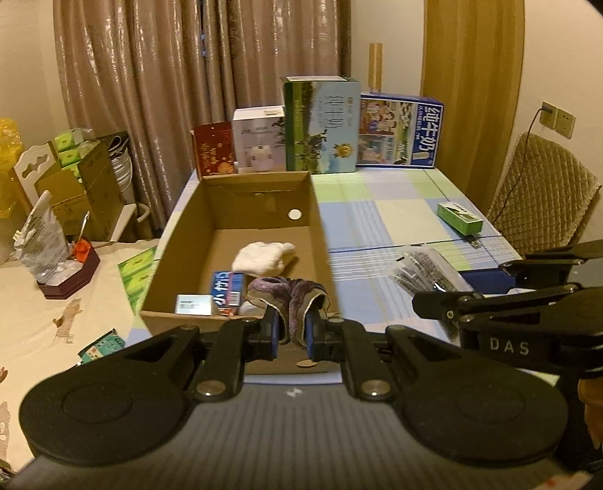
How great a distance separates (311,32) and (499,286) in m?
1.661

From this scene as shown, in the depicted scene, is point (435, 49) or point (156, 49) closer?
point (435, 49)

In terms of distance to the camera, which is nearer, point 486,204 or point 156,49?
point 486,204

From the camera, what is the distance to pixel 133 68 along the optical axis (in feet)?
3.990

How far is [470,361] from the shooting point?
0.062 meters

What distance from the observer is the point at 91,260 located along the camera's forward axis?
0.866 metres

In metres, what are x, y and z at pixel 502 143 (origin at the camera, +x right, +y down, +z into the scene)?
(0.890, -0.408, 0.907)

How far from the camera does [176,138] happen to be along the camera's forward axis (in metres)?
1.568

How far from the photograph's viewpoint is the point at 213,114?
1.466m

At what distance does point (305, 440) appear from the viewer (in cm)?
4.4

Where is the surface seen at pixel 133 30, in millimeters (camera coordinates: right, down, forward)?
(-926, -1198, 1079)

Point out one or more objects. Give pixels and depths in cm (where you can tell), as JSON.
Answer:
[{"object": "small pale box", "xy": [194, 304], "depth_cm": 27.7}, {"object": "open cardboard box", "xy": [316, 227]}, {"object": "padded chair", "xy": [543, 192]}, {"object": "blue toothpaste carton", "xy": [226, 288], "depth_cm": 42.1}, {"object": "small green box", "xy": [460, 218], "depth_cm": 54.7}, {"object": "purple velvet scrunchie", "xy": [290, 298], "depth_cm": 14.6}]

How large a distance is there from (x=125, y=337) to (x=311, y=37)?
1.677 metres

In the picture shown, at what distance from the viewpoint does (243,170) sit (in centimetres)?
76.1

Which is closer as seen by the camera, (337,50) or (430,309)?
(430,309)

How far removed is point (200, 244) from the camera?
50.3 cm

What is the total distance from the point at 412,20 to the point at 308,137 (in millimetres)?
600

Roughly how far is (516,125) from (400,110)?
2.111 ft
